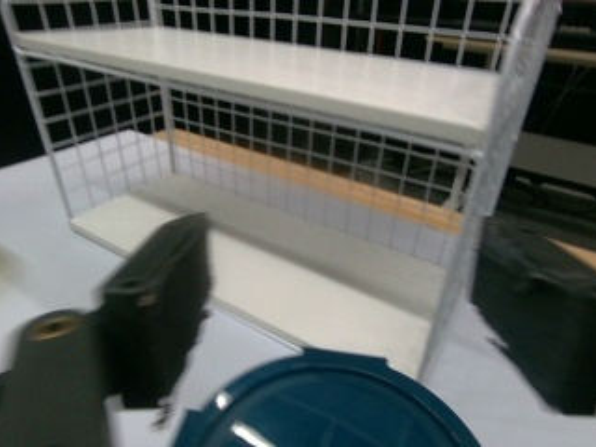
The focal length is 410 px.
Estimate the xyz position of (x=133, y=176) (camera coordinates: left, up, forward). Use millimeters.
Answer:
(233, 67, 571)

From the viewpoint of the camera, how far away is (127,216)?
0.46m

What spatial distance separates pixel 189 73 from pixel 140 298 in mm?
224

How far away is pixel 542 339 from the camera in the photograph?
0.07m

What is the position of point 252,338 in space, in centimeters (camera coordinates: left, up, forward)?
(3.7, -9.3, 32.9)

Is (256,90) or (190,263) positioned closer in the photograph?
(190,263)

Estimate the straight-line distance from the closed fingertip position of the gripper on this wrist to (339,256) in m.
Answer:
0.29

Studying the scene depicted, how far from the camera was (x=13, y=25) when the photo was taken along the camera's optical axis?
0.34 metres

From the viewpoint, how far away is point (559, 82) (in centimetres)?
141.5

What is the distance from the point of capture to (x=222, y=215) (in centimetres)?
46.4

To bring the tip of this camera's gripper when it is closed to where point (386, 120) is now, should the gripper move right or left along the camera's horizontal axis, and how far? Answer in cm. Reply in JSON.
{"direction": "right", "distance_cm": 3.5}

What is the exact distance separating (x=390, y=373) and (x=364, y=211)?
30.2cm

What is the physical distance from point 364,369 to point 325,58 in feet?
0.76

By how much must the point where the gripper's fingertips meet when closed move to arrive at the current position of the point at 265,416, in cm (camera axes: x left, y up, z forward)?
(2.6, -9.0, 9.4)

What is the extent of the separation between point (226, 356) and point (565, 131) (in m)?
1.62

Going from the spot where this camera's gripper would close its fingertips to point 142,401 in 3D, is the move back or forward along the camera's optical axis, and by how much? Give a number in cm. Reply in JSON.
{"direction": "back", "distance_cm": 3.9}

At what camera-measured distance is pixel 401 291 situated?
0.36 m

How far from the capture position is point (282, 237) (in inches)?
16.88

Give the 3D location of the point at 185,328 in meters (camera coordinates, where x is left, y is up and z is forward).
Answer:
(0.023, -0.021, 0.082)

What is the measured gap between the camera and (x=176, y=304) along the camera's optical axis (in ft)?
0.25

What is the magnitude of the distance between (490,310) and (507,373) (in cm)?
26.8

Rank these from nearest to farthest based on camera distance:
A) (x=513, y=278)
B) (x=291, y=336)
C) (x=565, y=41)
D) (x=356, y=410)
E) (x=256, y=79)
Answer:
(x=513, y=278), (x=356, y=410), (x=256, y=79), (x=291, y=336), (x=565, y=41)

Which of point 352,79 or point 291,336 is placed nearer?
point 352,79

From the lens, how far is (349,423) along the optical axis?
20.3 centimetres

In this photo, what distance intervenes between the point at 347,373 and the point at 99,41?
32.4 cm

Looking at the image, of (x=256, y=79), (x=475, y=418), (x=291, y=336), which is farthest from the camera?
(x=291, y=336)

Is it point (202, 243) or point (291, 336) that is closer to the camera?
point (202, 243)
